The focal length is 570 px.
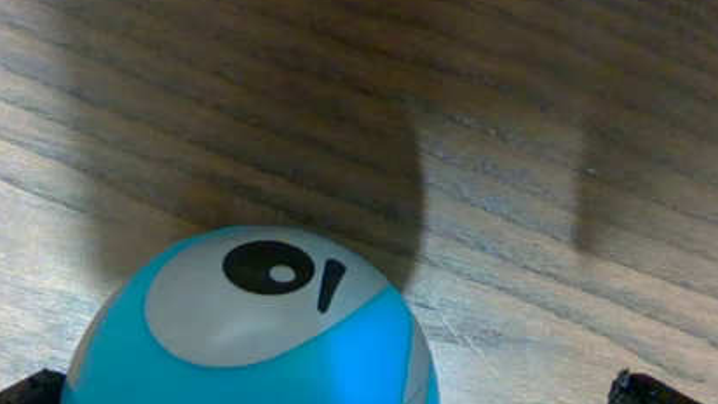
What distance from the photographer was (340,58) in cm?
10.3

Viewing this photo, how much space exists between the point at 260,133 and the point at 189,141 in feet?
0.04

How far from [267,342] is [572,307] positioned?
0.08 meters

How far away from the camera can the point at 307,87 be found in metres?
0.10

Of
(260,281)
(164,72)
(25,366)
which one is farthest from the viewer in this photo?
(25,366)

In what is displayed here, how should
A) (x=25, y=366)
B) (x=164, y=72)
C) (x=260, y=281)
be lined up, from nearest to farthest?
1. (x=260, y=281)
2. (x=164, y=72)
3. (x=25, y=366)

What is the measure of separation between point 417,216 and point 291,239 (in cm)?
3.5

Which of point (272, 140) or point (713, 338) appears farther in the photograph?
point (713, 338)

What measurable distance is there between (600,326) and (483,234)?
0.04m

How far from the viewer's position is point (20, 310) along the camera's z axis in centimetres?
11.9

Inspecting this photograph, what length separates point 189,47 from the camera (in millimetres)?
101

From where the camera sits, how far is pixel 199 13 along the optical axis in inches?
3.89

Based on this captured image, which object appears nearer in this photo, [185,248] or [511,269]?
[185,248]

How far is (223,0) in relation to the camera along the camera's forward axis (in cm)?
9.8

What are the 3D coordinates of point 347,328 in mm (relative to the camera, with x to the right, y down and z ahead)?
(-2, 17, 76)

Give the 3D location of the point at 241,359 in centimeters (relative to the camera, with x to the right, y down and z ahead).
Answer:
(-1.5, 2.0, 7.0)

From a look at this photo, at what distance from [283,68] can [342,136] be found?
0.055 feet

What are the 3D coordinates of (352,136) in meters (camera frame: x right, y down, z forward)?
(-0.001, -0.012, 0.108)

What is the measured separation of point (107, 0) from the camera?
0.10 m

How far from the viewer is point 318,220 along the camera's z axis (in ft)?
0.37

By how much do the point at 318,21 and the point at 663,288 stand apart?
91 millimetres

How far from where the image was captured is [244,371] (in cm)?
6.9

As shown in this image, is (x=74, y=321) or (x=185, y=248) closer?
(x=185, y=248)
